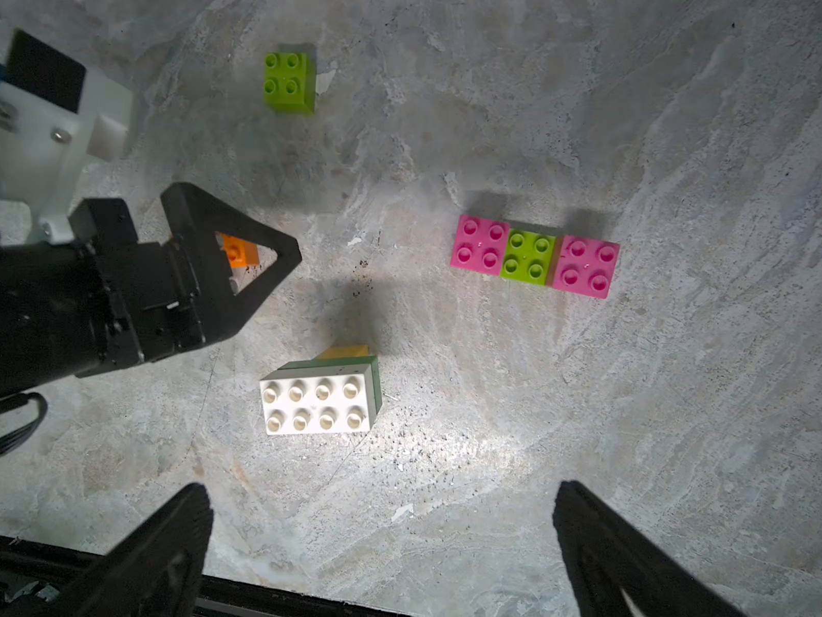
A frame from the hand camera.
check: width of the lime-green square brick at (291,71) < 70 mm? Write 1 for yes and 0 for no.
1

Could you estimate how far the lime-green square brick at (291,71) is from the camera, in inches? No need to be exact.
I'd say 10 in.

